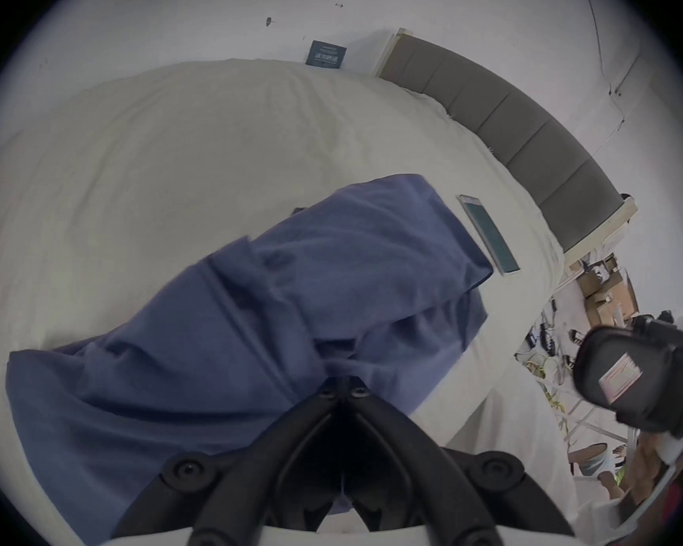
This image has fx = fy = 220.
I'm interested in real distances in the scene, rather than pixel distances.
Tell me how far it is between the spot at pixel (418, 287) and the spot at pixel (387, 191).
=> Approx. 9.2 cm
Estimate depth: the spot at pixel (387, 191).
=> Approx. 18.5 cm
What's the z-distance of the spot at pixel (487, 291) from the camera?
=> Approx. 25.6 cm
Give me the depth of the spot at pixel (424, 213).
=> Approx. 18.2 cm
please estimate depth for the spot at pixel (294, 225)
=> Approx. 14.9 cm
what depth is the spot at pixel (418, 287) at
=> Approx. 13.9 cm
